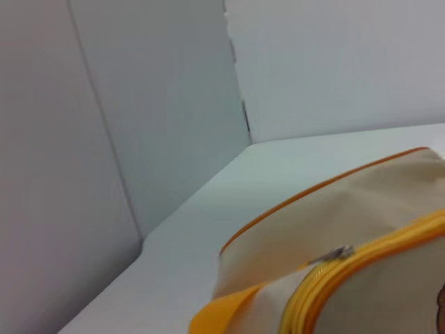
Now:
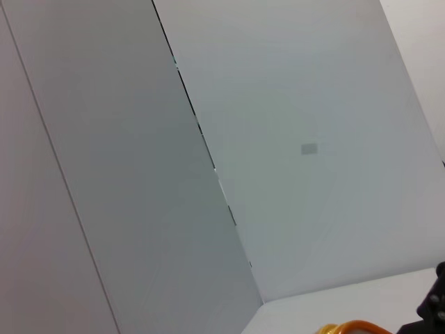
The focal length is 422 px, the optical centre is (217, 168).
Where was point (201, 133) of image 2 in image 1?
out of view
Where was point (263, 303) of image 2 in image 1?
[253, 143]
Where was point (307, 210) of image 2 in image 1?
[313, 54]
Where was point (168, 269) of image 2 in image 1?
[162, 91]
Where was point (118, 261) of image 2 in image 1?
[111, 70]
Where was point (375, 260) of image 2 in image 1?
[371, 113]
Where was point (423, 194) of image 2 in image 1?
[437, 48]
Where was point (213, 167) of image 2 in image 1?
out of view
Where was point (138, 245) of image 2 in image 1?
[133, 59]
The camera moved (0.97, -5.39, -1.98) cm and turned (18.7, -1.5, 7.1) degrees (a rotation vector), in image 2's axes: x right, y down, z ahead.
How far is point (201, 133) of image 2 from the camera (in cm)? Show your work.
In image 1: out of view, so can't triangulate
Depth by eye ~ 93.1 cm
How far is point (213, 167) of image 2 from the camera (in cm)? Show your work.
In image 1: out of view, so can't triangulate
Depth by eye ~ 92.5 cm
